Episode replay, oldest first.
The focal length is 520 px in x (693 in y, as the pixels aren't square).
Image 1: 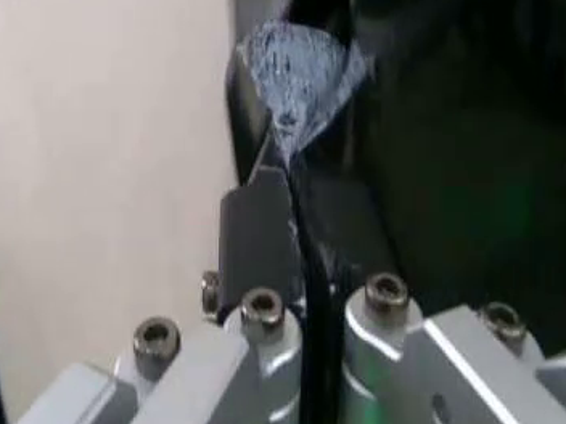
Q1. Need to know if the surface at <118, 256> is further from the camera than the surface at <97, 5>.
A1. Yep.

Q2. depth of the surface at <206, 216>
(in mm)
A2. ~498 millimetres.

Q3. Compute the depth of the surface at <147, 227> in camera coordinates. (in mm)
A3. ~534 millimetres.

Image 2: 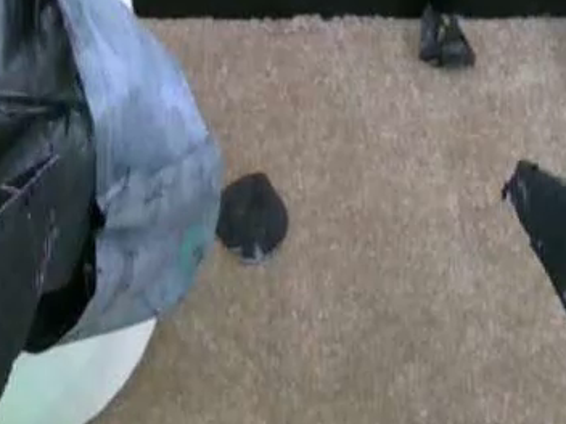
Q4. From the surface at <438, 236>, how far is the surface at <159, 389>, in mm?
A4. ~241 millimetres.

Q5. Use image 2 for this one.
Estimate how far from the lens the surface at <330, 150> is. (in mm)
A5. ~476 millimetres.

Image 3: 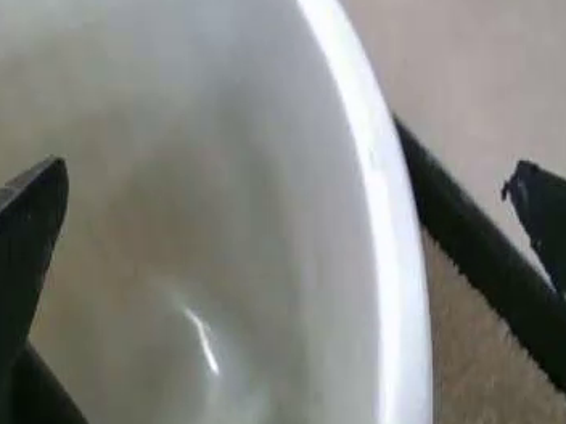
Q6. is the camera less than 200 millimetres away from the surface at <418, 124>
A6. Nope.

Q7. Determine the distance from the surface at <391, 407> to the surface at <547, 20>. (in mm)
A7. ~200 millimetres.

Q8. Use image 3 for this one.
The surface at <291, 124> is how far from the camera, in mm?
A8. ~174 millimetres.

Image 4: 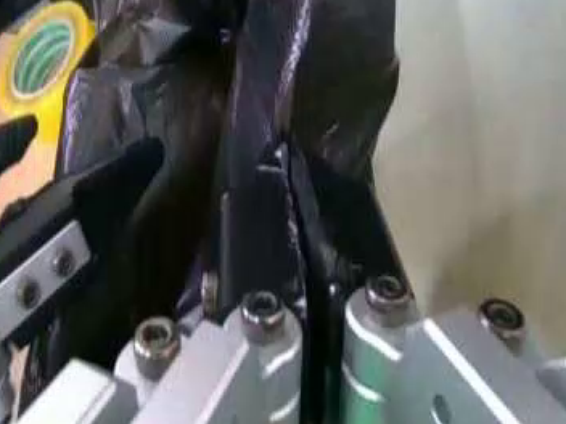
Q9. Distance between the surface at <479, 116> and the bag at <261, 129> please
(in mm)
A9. ~200 millimetres.

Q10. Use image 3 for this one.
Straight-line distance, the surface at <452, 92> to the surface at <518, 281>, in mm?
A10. ~106 millimetres.

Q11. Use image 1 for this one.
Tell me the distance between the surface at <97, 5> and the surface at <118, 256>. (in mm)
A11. ~203 millimetres.

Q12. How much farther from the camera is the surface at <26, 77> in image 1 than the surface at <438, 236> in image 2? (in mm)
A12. 109 millimetres.

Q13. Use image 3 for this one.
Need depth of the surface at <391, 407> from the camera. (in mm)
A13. ~104 millimetres.

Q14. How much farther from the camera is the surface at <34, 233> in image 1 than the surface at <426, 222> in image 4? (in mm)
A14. 260 millimetres.

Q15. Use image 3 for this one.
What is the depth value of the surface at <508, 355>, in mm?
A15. ~373 millimetres.

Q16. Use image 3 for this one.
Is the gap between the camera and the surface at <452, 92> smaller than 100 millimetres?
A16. Nope.

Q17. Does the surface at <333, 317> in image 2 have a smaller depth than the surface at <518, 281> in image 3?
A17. Nope.

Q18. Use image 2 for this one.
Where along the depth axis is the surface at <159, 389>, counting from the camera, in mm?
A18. ~385 millimetres.

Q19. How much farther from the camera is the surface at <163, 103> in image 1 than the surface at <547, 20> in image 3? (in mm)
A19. 238 millimetres.

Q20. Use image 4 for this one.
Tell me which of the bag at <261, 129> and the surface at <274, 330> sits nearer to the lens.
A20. The surface at <274, 330>.

